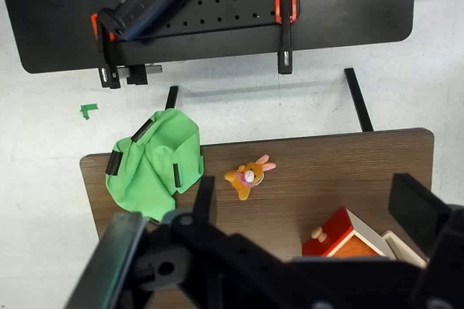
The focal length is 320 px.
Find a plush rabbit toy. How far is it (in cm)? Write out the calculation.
Position in the image: (245, 178)
Edges: (234, 187), (269, 162)
Size in pixels = √((269 - 234)² + (187 - 162)²) = 43 px
Real size ≈ 7.7 cm
Distance = focal length · real size / size in pixels = 320 · 7.7 / 43 = 57.3 cm
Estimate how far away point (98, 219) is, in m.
0.658
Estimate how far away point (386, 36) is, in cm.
50.5
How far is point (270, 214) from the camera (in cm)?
61.1
